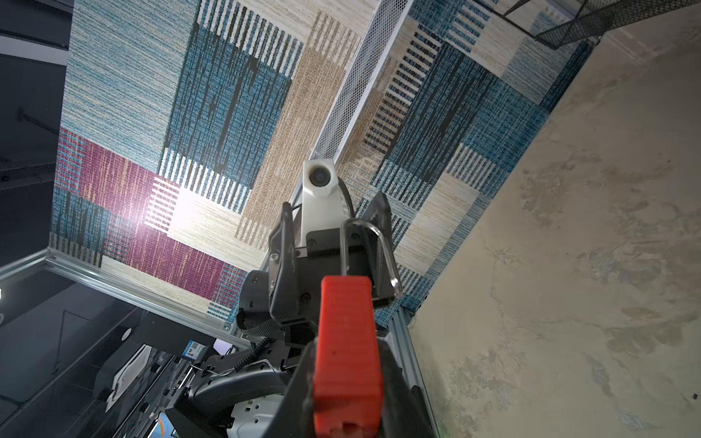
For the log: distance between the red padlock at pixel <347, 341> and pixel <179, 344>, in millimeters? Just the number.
979
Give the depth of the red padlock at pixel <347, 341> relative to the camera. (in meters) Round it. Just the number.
0.08
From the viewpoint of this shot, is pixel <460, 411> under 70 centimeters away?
yes
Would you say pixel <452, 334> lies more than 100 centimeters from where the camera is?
no
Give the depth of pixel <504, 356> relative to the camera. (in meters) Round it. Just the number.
0.37
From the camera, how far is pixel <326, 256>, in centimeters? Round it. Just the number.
22
